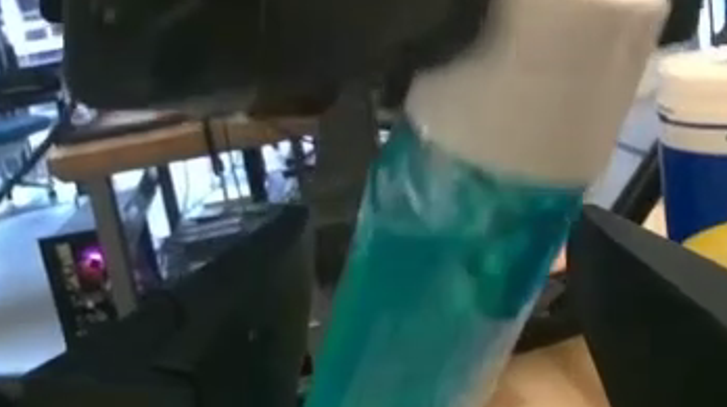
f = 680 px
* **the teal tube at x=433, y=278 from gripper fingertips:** 3.9 centimeters
